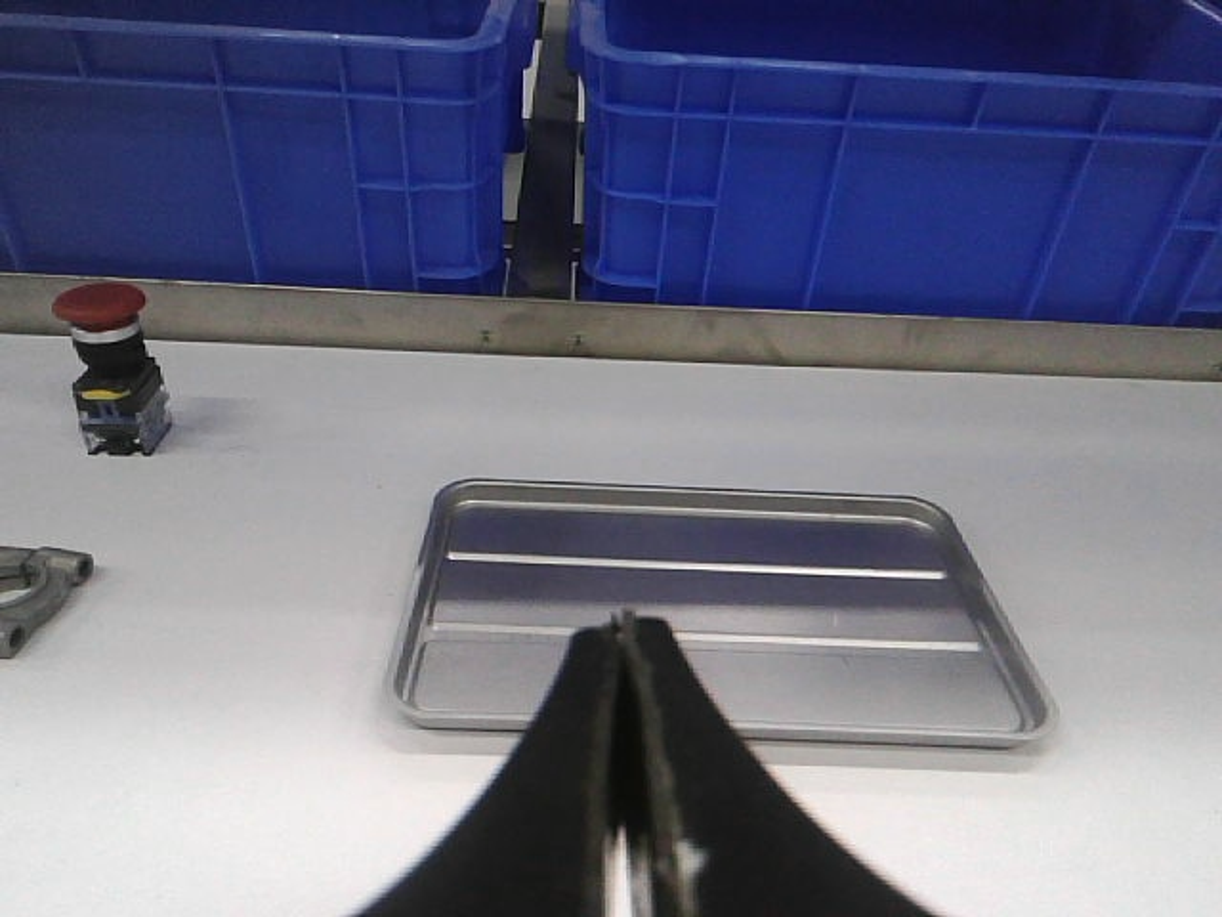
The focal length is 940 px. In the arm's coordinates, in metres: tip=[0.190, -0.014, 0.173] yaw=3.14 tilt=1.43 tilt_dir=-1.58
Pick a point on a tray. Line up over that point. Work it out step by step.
Tray: at (833, 619)
Going straight down, the gripper lands: below the image
Error right in the image ≈ 0.093 m
Error up in the image ≈ 0.210 m
Image right, in the arm's axes = (cos(yaw), sin(yaw)) = (cos(3.14), sin(3.14)) = (-1.000, 0.002)
Image up, in the arm's axes = (-sin(yaw), cos(yaw)) = (-0.002, -1.000)
Move = error right · image right + error up · image up = 0.093 · (-1.000, 0.002) + 0.210 · (-0.002, -1.000) = (-0.093, -0.210) m
New position = tip + move = (0.190, -0.014) + (-0.093, -0.210) = (0.097, -0.224) m
Distance to move = √((-0.093)² + (-0.210)²) = 0.230 m
Lined up to begin with (within 0.02 m)? 0.230 ≥ 0.02, so no
